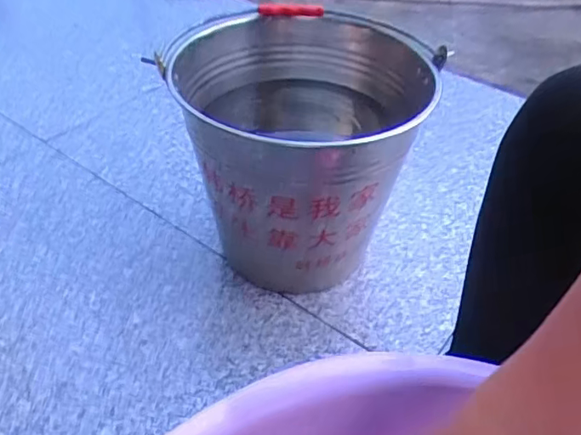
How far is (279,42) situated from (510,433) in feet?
1.930

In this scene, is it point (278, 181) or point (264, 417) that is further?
point (278, 181)

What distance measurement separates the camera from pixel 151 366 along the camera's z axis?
0.672 metres

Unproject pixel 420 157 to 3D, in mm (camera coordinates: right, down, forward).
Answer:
(239, -110, 982)

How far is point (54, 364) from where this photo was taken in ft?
2.197

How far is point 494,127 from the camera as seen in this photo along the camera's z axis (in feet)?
3.441

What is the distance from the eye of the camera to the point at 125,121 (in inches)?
40.83

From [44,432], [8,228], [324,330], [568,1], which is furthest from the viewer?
[568,1]

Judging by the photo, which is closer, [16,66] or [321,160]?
[321,160]

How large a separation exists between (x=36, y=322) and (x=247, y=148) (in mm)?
391

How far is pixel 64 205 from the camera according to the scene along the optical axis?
86.1cm

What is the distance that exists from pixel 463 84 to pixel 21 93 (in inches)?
35.71

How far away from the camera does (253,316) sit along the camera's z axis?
734mm

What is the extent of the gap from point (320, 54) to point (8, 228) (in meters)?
0.535

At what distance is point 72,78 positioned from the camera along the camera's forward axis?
115.2cm

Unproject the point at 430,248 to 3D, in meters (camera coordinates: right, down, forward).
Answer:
(0.217, 0.048, 0.828)

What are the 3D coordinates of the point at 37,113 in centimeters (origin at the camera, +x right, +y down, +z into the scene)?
(-47.7, -19.7, 102.1)

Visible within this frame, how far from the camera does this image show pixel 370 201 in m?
0.636

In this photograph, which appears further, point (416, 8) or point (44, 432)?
point (416, 8)

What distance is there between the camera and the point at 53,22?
132.3cm

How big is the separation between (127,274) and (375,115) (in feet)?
1.419

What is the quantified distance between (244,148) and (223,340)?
0.929ft

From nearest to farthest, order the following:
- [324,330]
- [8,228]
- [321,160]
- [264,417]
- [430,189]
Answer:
[264,417], [321,160], [324,330], [8,228], [430,189]
